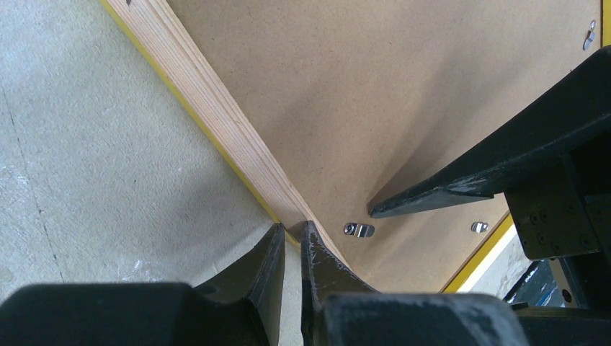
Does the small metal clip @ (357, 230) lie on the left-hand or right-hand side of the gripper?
right
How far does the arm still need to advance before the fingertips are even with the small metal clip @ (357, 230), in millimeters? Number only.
16
